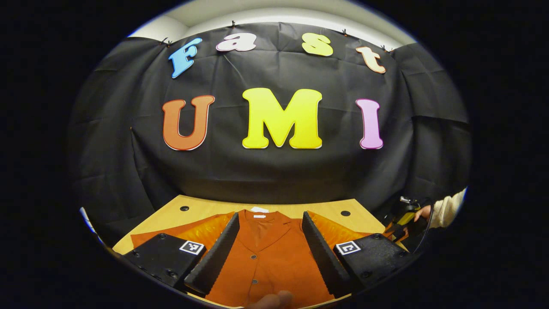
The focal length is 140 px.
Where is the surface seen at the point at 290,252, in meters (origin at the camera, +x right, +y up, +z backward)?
(0.053, -0.353, -0.340)

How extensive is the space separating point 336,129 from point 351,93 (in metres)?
0.230

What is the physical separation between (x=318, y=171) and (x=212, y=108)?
0.568 metres

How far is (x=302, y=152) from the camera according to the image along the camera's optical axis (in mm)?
561

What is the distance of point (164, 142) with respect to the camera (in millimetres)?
525

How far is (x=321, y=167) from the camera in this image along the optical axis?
58.2 centimetres

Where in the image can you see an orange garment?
(270,262)

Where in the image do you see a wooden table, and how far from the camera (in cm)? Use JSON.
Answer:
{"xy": [205, 208], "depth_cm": 60.4}

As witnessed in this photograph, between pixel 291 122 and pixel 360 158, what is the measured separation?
1.272ft

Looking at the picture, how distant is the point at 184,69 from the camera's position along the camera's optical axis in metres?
0.466

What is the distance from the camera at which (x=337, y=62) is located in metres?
0.486

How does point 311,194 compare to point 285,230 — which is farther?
point 311,194

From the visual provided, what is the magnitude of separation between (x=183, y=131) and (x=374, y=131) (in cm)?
90.8

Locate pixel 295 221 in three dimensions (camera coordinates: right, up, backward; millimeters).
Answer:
(92, -313, -522)

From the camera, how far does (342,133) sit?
54.8 centimetres

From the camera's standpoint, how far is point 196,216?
52.1cm

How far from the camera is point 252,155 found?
1.848 ft

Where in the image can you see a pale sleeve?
(445, 209)
